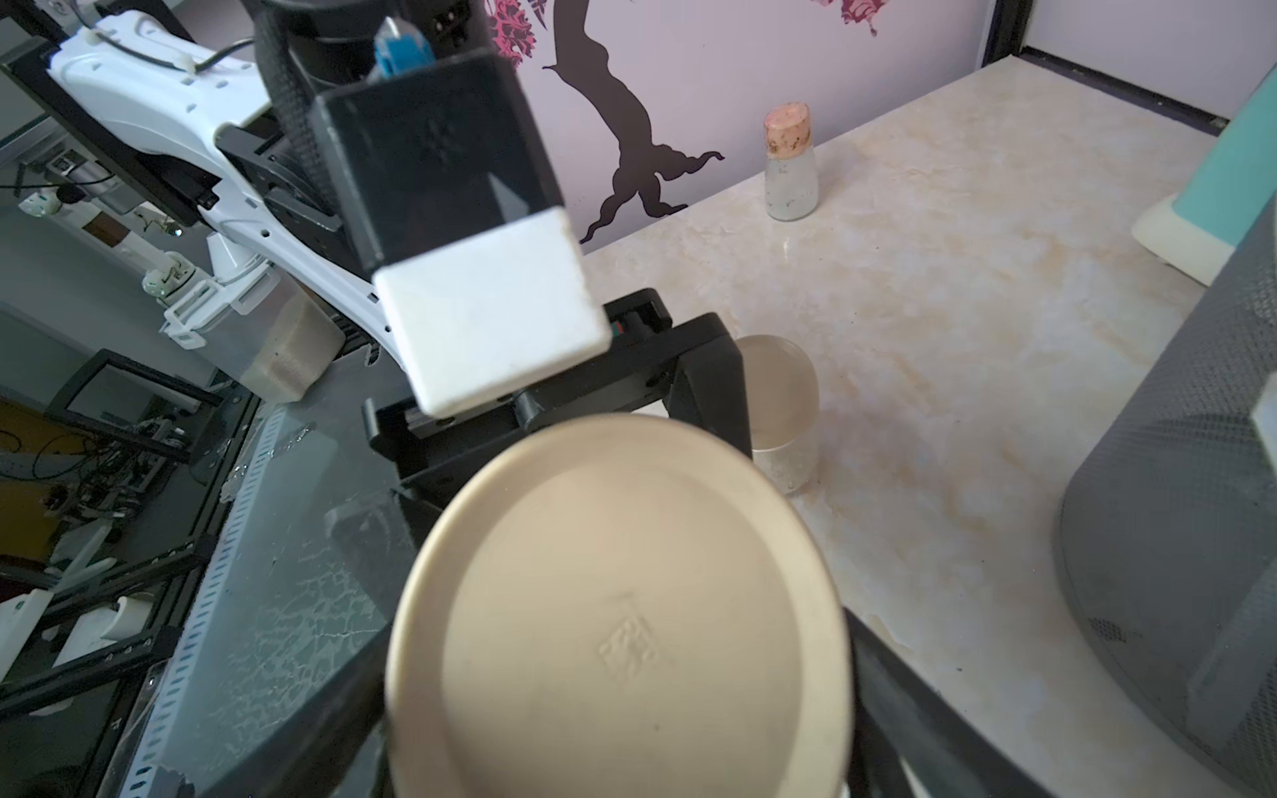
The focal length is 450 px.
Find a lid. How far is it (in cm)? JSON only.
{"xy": [608, 553], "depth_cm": 8.7}
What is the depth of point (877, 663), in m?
0.074
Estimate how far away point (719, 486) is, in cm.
9.2
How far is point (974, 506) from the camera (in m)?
0.334
